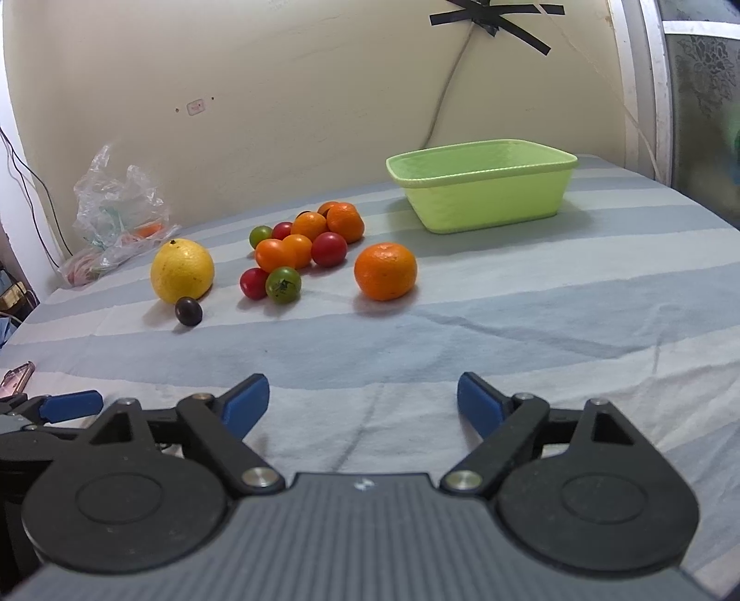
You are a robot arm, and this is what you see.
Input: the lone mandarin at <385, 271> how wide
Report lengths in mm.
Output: 41 mm
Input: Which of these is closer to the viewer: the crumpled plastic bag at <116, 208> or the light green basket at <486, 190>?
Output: the light green basket
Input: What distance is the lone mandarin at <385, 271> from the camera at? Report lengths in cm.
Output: 21 cm
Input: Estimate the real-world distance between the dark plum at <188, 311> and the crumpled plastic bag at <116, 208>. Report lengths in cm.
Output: 47 cm
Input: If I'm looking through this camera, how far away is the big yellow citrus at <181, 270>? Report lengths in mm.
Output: 273 mm
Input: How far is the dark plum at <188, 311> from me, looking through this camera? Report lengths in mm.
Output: 253 mm
